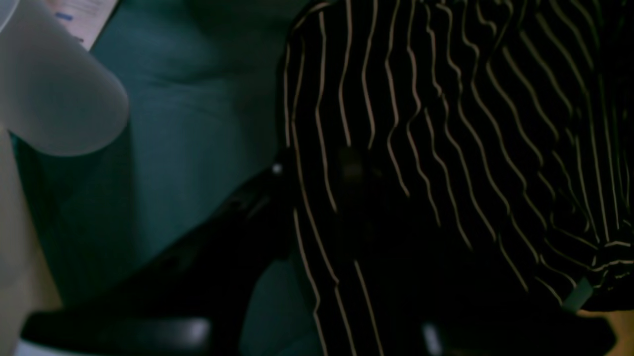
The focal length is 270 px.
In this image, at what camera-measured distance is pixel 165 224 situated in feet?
0.727

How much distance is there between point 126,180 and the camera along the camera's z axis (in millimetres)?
219

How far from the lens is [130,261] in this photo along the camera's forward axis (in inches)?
8.36

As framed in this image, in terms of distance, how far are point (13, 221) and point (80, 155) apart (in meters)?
0.065

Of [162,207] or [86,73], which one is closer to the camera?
[86,73]

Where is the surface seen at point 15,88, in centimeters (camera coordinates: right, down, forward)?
(-15.9, -4.8, 13.5)

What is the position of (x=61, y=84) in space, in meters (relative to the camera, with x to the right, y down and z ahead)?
(-0.154, -0.057, 0.156)

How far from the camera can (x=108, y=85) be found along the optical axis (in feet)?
0.661

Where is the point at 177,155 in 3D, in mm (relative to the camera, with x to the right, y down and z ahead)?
(-125, -21, 232)

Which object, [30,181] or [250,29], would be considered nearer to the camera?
[30,181]

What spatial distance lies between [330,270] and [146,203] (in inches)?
6.49

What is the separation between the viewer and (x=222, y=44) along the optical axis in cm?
25.5

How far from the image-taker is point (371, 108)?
0.914ft

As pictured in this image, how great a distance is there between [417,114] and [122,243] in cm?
29.8

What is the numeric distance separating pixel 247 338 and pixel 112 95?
0.226m

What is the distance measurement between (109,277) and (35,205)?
0.077 m

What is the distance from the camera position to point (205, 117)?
24.3 cm

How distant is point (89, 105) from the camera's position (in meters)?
0.183

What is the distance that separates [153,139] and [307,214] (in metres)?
0.147

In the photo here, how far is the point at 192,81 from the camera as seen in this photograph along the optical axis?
0.799 ft
